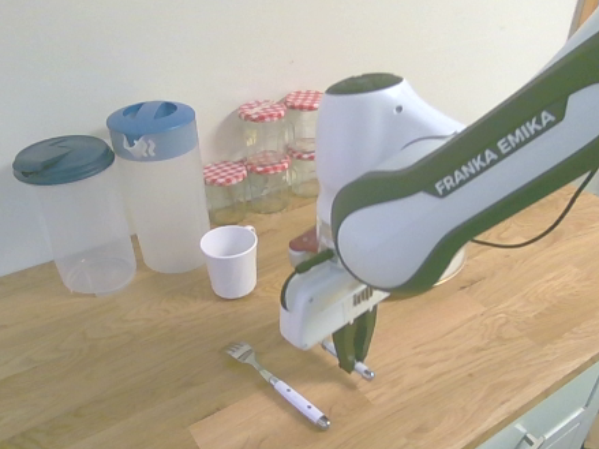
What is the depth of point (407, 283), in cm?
39.2
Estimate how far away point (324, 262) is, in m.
0.532
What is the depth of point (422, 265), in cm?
37.8
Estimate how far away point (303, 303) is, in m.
0.520
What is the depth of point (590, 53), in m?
0.284
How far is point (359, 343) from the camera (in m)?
0.649
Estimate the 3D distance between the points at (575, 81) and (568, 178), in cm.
5.4
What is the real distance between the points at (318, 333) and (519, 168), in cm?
29.1
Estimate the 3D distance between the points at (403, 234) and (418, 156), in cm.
7.9
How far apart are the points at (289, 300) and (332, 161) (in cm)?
14.0
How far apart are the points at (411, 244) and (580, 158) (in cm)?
11.6
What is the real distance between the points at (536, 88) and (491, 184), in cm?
6.0
